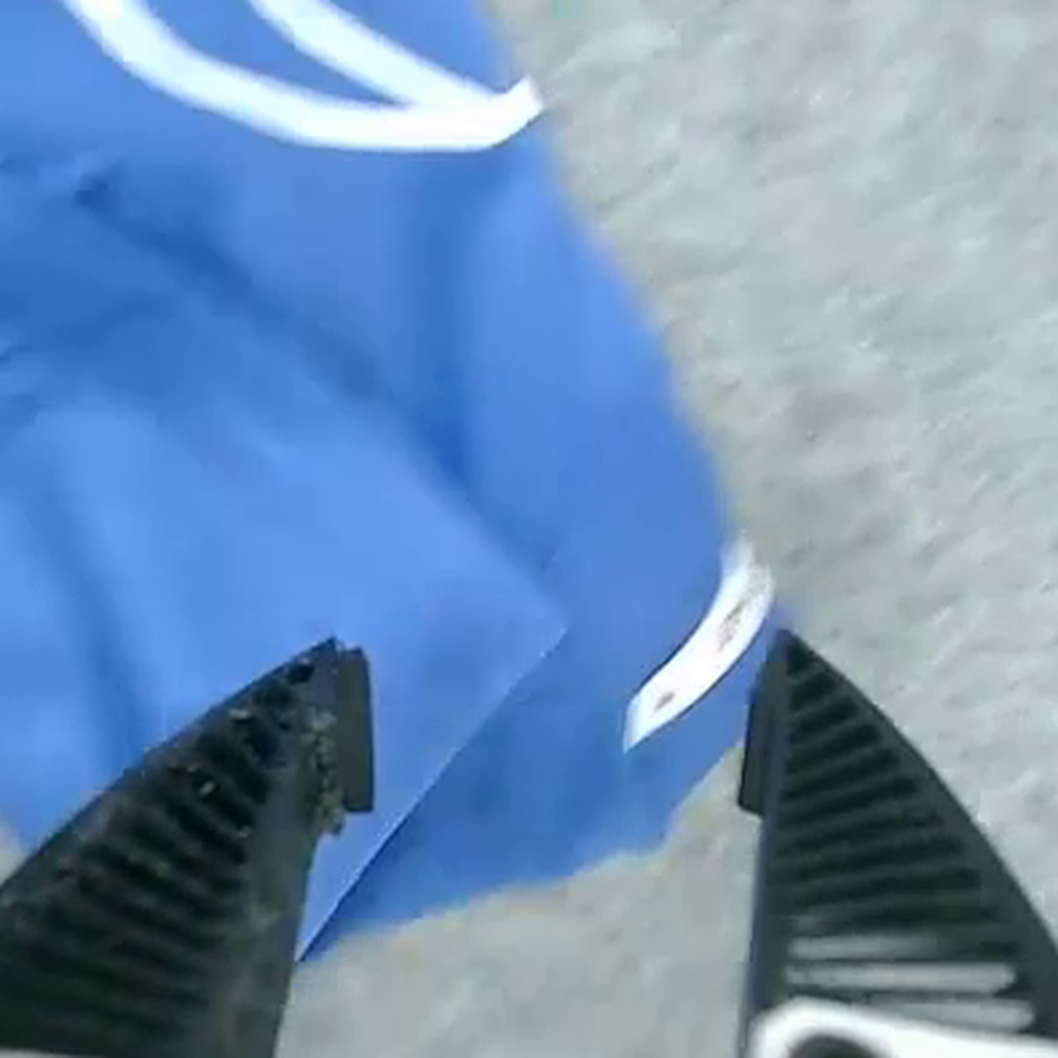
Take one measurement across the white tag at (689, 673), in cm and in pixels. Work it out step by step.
Actual span ≈ 3.7 cm
Opposite edges: (652, 732), (760, 566)
Apparent span = √((760 − 652)² + (732 − 566)²) = 198 px
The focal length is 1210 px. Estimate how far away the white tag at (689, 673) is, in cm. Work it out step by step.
Distance from the camera = focal length × actual span / apparent span = 1210 × 3.7 / 198 = 22.6 cm
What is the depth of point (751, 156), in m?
0.195
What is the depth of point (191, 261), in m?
0.177
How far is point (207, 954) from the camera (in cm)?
9.0
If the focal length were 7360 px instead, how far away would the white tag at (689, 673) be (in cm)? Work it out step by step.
Distance from the camera = focal length × actual span / apparent span = 7360 × 3.7 / 198 = 137.5 cm
